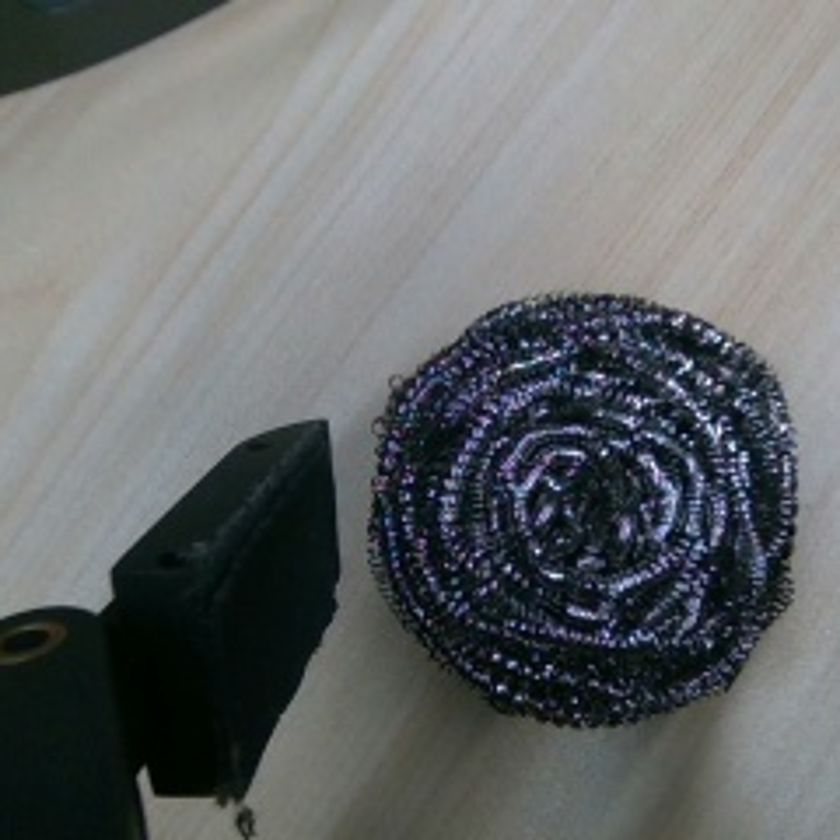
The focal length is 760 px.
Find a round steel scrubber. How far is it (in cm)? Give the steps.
Location: (582, 495)
Opposite edges: (584, 295), (584, 726)
Apparent span = 726 - 295 = 431 px
True span ≈ 5.5 cm
Distance from the camera = focal length · true span / apparent span = 760 · 5.5 / 431 = 9.7 cm
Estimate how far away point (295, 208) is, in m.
0.14
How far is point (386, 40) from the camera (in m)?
0.14
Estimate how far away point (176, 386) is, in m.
0.13
